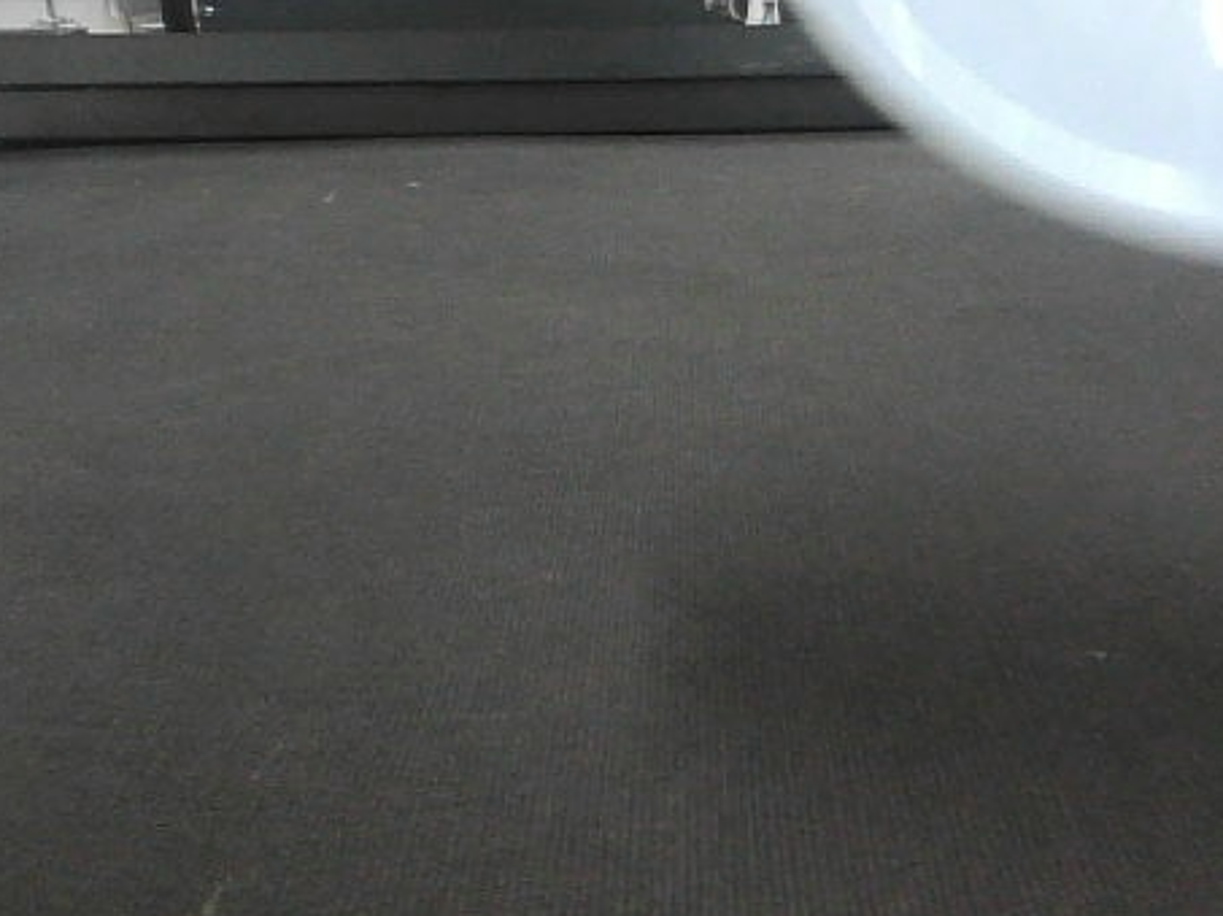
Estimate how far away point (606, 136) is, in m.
1.040
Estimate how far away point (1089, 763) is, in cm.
30.5
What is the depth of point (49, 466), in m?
0.473
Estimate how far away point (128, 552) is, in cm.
41.1
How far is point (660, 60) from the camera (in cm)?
101.7
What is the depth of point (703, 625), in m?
0.368
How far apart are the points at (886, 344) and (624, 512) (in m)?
0.197
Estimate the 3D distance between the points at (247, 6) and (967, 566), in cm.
169.4
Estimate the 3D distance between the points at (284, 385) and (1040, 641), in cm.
32.9
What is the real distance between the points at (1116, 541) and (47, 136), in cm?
97.0
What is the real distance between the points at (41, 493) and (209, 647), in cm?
13.8
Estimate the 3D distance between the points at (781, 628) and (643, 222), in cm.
46.1
